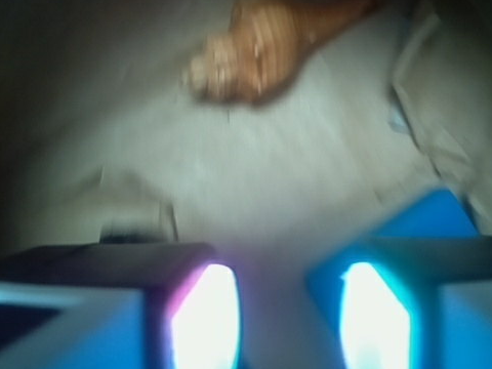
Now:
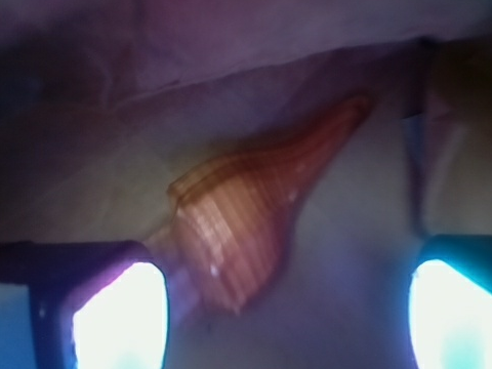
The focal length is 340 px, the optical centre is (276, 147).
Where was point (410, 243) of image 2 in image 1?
[380, 105]
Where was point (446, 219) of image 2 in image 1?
[409, 94]
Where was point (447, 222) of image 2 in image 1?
[409, 96]
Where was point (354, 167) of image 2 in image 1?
[357, 41]
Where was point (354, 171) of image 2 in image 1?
[356, 44]
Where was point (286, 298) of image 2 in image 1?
[285, 112]
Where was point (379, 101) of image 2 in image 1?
[390, 2]
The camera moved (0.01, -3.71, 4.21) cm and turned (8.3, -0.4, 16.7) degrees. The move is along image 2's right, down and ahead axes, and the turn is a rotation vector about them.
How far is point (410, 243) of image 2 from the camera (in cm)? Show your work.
Same point in image 1: (380, 105)
Lens distortion: small
Corrected for the turn = (380, 105) rotated by (-8.3, 0.4, -16.7) degrees = (372, 126)
Shift in y = 126 - 243 = -117 px
Pixels from centre = 126 - 147 = -21 px
Depth = (focal length × move down - pixels from centre × move ahead) / shift = (340 × (-3.71) - (-21) × 4.21) / (-117) = (-1261.4 - (-88.41)) / (-117) = -1172.99 / (-117) = 10.0 cm
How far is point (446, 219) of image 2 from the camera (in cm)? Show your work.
Same point in image 1: (409, 94)
Lens distortion: small
Corrected for the turn = (409, 94) rotated by (-8.3, 0.4, -16.7) degrees = (396, 107)
Shift in y = 107 - 219 = -112 px
Pixels from centre = 107 - 147 = -40 px
Depth = (focal length × move down - pixels from centre × move ahead) / shift = (340 × (-3.71) - (-40) × 4.21) / (-112) = (-1261.4 - (-168.4)) / (-112) = -1093 / (-112) = 9.8 cm
